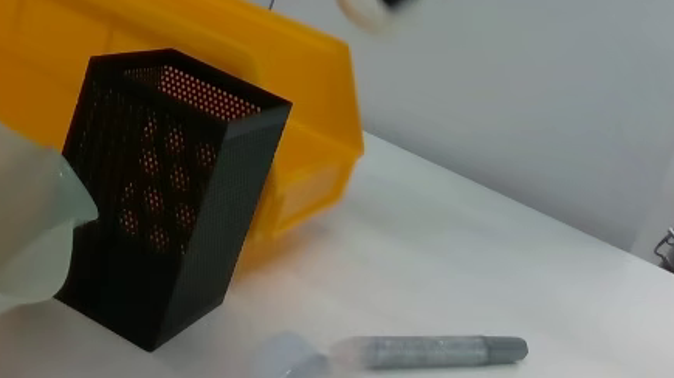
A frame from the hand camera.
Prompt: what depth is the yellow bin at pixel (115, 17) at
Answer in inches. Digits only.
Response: 20.0

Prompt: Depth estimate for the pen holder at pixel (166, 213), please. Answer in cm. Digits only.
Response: 39.8

